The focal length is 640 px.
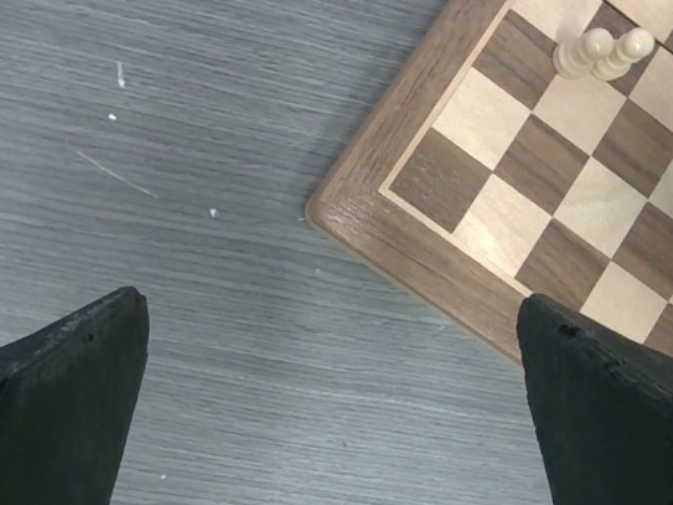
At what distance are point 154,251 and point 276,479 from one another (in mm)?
105

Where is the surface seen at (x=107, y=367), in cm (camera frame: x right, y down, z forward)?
(-4.4, 2.2, 12.4)

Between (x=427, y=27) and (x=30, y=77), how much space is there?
167 mm

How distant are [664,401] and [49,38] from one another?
256 mm

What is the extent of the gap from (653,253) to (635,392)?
0.192 m

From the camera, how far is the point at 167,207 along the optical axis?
0.258 meters

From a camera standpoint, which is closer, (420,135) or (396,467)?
(420,135)

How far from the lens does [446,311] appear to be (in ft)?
0.816

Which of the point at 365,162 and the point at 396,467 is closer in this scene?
the point at 365,162

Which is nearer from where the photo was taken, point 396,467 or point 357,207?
point 357,207

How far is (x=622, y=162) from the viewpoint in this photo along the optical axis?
0.257 m

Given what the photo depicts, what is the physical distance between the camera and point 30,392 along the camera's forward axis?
0.307 ft

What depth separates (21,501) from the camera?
0.092m

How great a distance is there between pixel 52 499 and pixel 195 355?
0.517ft

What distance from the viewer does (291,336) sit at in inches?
10.40

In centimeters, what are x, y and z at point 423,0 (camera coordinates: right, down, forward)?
(3.8, -11.0, 27.3)

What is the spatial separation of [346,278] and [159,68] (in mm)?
116

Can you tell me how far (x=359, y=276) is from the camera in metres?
0.268

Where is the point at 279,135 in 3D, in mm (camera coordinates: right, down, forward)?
(-24, -49, 264)

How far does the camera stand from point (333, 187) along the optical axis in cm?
24.2

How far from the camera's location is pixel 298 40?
0.266 metres
